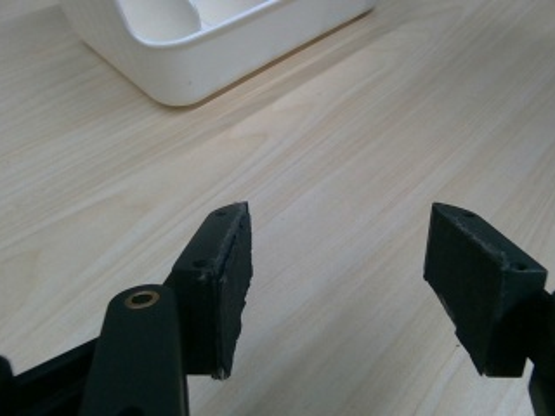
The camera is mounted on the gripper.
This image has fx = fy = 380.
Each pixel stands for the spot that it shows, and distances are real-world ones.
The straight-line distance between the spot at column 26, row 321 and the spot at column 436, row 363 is 17.6 centimeters.
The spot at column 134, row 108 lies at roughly 24.8 centimeters from the camera.
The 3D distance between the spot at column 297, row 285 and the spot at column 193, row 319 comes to 10.6 centimeters.
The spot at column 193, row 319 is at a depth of 7.3 centimeters.
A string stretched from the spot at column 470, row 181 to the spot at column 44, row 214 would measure 23.2 centimeters.
